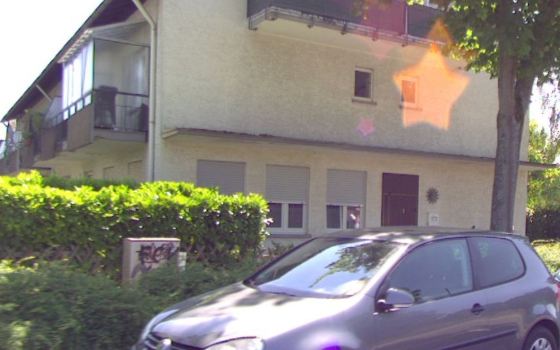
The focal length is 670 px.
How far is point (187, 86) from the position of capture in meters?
16.2

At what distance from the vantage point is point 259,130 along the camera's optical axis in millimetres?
16950

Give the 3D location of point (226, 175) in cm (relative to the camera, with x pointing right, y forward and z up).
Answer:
(-127, 1661, -3)

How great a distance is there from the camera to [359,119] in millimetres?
18294

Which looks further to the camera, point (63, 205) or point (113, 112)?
point (113, 112)

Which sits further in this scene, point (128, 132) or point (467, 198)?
point (467, 198)

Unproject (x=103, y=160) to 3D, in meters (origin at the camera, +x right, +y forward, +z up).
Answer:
(-5.26, 20.94, 0.40)

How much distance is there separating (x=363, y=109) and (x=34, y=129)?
12390 mm

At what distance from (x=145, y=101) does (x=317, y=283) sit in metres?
11.7

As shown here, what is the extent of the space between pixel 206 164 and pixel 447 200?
7.50 meters

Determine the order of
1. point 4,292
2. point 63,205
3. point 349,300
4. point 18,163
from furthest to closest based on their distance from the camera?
point 18,163, point 63,205, point 4,292, point 349,300

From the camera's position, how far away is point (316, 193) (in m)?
17.6

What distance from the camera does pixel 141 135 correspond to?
16.6 meters

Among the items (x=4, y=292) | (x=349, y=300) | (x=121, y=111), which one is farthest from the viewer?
(x=121, y=111)

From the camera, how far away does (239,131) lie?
16713 millimetres

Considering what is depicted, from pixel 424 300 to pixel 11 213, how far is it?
6710mm

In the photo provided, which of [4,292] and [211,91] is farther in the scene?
[211,91]

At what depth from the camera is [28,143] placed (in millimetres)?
25448

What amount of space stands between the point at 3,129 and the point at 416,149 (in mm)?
22998

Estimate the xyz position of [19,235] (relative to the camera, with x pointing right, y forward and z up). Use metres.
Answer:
(-3.60, 9.75, -0.82)

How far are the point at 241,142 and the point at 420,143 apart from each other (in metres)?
5.90

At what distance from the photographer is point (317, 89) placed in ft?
58.2

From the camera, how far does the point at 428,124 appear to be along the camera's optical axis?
762 inches
